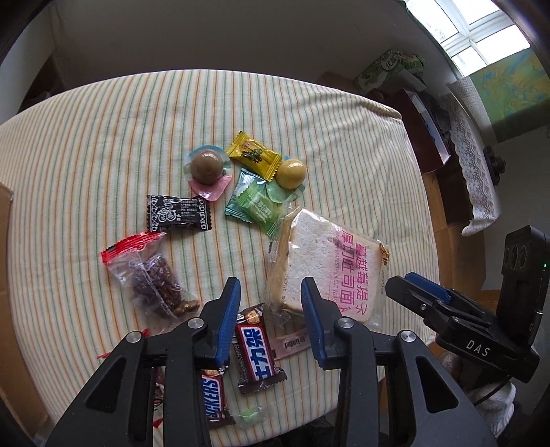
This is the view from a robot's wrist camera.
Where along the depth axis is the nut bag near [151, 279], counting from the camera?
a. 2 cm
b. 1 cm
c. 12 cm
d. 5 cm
c
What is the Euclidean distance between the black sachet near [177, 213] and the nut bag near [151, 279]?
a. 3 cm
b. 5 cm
b
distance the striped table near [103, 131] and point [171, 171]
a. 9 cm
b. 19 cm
a
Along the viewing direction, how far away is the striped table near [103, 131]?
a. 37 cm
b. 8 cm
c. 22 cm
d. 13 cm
d
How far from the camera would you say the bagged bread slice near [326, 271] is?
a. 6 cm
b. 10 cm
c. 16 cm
c
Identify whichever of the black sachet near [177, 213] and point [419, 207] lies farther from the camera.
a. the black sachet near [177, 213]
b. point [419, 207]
b
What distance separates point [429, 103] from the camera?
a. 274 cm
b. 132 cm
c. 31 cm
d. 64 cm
d
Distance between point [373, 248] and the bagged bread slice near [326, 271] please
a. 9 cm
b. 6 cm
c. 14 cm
b
